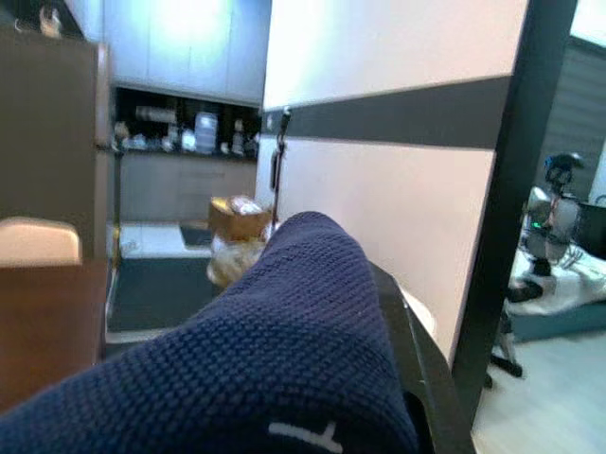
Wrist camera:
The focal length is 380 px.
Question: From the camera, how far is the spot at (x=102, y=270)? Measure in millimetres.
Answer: 865

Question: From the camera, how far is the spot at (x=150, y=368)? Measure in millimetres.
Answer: 68

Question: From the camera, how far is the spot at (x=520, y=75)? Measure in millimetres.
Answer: 950

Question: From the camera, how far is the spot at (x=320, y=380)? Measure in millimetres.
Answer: 66

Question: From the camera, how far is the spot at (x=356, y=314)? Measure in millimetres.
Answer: 66

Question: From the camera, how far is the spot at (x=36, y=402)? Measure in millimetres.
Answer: 72

